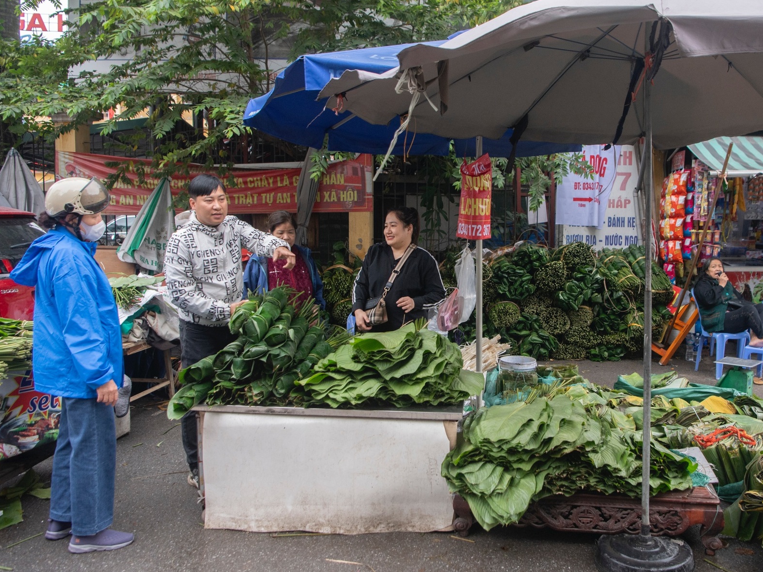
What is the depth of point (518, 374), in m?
3.975
